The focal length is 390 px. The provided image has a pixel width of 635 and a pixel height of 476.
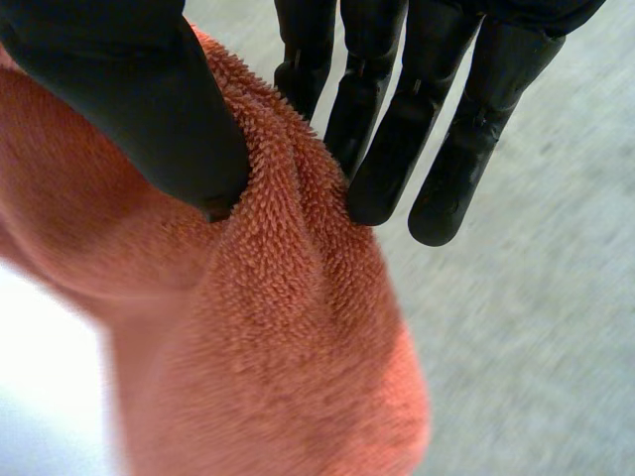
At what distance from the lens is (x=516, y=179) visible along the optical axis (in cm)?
56.4

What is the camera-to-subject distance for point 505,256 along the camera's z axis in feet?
1.80

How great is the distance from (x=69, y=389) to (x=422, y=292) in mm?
457

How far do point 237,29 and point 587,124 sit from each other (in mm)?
570

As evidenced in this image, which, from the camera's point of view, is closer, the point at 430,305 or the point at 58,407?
the point at 58,407

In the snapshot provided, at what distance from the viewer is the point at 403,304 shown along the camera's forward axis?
555 millimetres

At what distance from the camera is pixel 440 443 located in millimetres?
520

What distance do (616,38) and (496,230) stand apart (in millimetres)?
345

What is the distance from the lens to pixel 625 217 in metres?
0.54

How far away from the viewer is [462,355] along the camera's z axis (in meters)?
0.54

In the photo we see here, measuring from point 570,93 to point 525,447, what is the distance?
50.4 centimetres

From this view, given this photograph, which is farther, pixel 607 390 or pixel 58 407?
pixel 607 390

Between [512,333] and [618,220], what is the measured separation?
0.22m

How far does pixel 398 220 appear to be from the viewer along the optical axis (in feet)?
1.90

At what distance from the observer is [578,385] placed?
511mm

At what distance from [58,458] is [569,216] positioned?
0.66 meters

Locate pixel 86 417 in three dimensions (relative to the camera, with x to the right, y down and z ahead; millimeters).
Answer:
(-243, 196, 415)

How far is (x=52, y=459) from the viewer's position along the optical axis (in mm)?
335

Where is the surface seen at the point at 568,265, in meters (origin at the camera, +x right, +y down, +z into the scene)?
(0.352, 0.042, 0.537)

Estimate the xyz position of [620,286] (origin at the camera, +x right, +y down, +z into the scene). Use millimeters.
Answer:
(415, 70, 524)

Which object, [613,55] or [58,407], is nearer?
[58,407]
